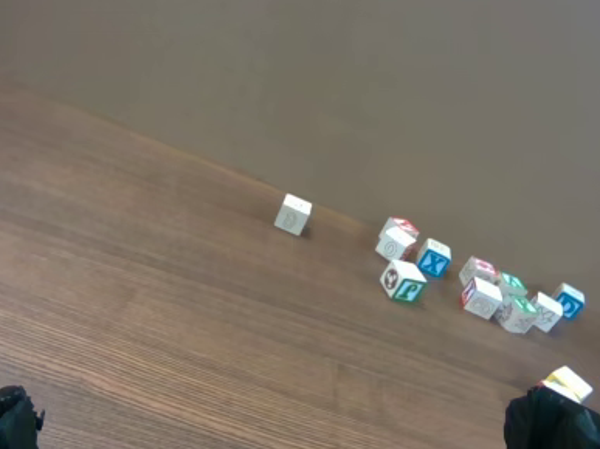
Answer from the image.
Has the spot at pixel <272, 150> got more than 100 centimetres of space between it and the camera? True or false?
False
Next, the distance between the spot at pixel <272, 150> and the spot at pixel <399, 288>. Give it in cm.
That's roughly 23.0 centimetres.
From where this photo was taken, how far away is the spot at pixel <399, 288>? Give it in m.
Roughly 0.503 metres.
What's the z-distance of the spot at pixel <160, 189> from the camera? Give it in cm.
Approximately 50.7 centimetres.
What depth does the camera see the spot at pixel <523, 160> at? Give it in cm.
60.4 centimetres from the camera.
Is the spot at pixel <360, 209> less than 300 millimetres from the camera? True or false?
False
